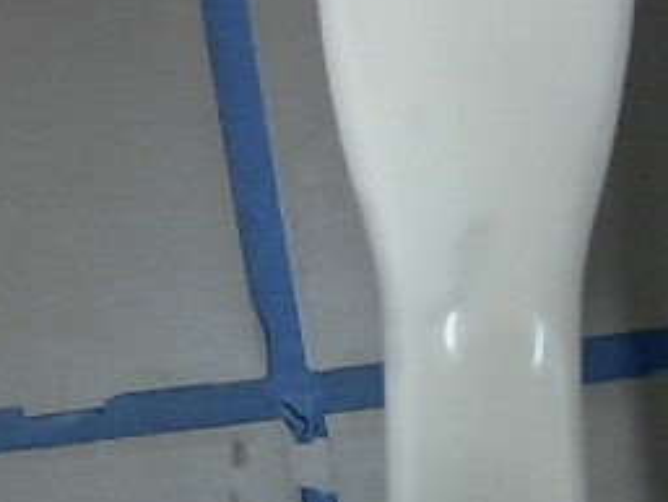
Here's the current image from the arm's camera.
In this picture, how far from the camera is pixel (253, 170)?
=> 0.263 meters
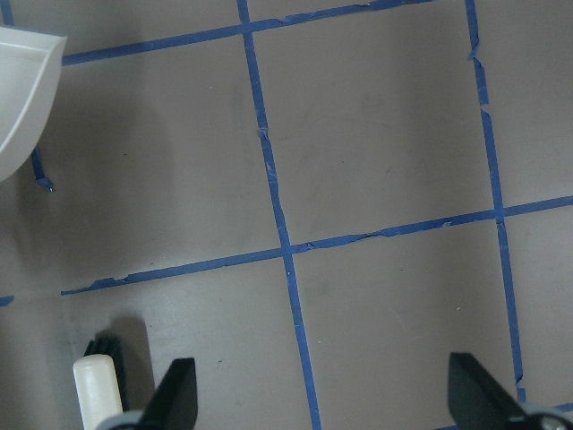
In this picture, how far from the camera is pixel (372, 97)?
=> 0.444 meters
